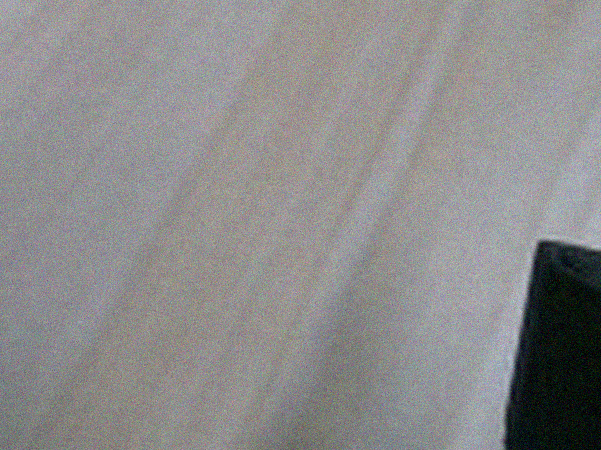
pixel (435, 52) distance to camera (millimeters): 160
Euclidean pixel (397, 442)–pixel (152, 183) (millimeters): 47
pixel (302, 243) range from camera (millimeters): 141
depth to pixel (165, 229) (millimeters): 136
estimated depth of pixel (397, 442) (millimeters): 132
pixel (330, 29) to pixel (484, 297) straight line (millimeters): 47
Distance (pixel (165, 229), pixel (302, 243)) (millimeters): 19
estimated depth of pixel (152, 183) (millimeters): 139
